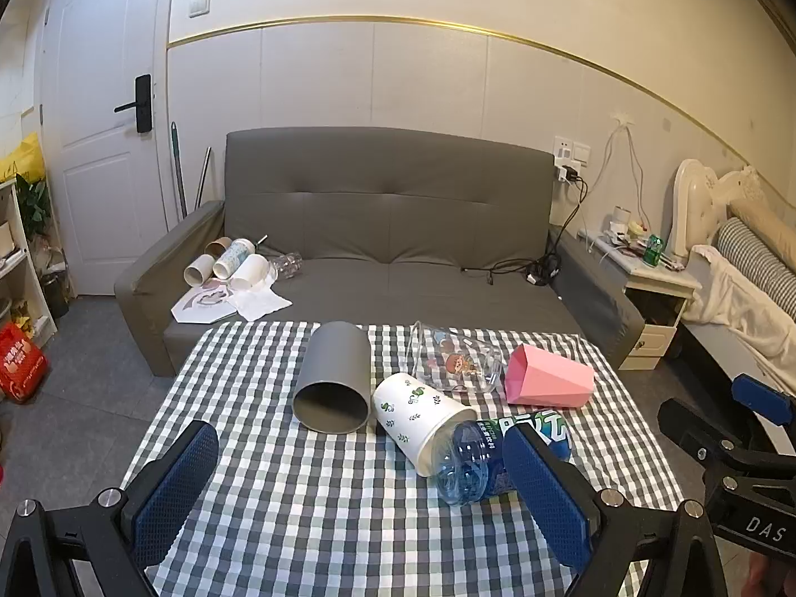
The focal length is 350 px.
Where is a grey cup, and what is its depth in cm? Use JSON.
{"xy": [331, 396], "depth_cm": 35.6}
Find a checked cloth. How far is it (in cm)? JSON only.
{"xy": [316, 548], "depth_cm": 22.4}
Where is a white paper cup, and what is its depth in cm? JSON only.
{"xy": [198, 273], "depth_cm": 96.7}
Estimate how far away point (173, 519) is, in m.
0.071
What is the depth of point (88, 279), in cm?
145.2
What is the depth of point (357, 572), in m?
0.209
